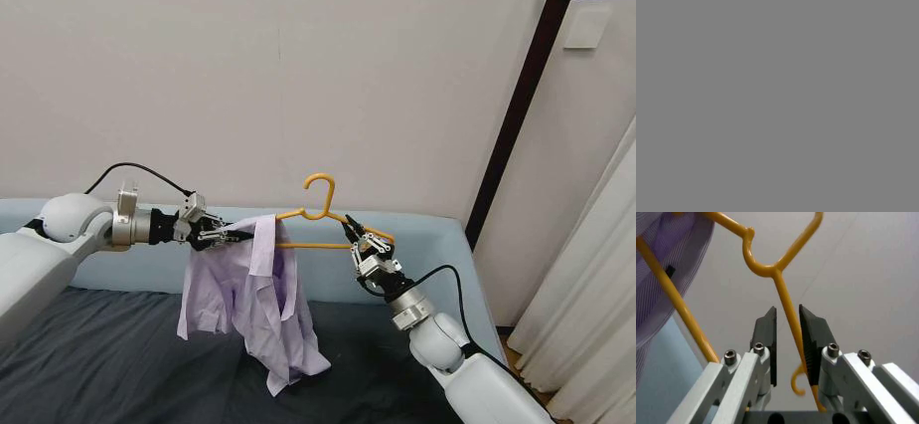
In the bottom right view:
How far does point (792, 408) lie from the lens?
548 millimetres

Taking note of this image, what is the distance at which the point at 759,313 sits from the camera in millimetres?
670
